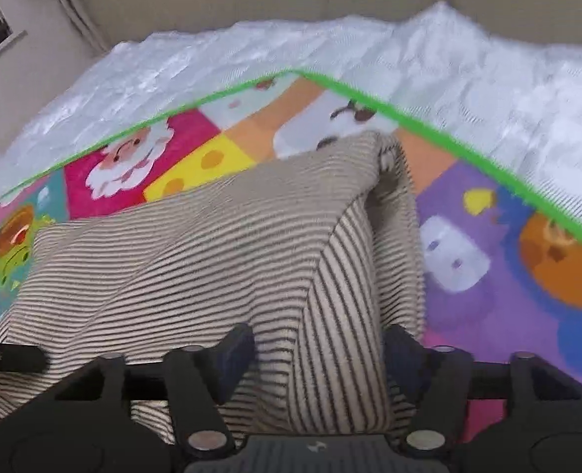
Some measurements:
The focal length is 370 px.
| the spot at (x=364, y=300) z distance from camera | 4.9 inches |
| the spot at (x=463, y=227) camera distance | 7.8 inches |
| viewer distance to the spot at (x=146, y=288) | 6.8 inches |
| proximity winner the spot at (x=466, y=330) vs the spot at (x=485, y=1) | the spot at (x=466, y=330) |
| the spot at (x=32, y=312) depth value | 7.8 inches |
